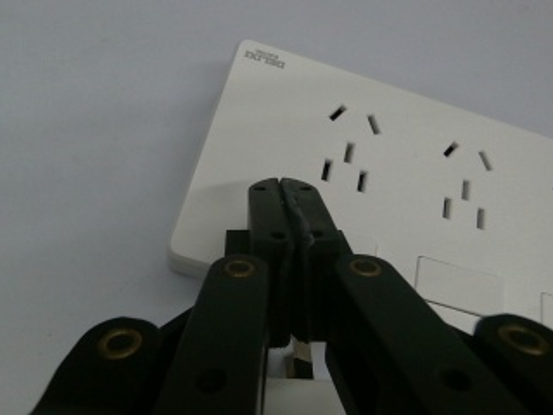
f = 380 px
Does the power strip at (425, 173) lie beyond 8 centimetres of the camera?
(A) Yes (B) No
A
distance camera the spot at (121, 154)
(A) 28.4 centimetres (B) 14.3 centimetres
B
I'm trying to tell which is farther from the camera, the spot at (128, 147) or the spot at (510, 76).
(A) the spot at (510, 76) (B) the spot at (128, 147)
A
What depth does the camera see the spot at (455, 64) at?
(A) 18.9 centimetres (B) 35.1 centimetres
A
Give me the range from the camera to the spot at (489, 258).
(A) 13.0 centimetres (B) 24.2 centimetres
A
How far away from the viewer does the spot at (261, 310) sit?
(A) 10.9 centimetres (B) 6.3 centimetres (C) 2.1 centimetres (D) 3.6 centimetres
B
Based on this photo, what's the distance between the power strip at (425, 173) and the spot at (455, 64)?
(A) 12.8 centimetres (B) 8.6 centimetres
B
Check whether the distance from the camera to the spot at (521, 85) is below 9 centimetres.
(A) Yes (B) No
B
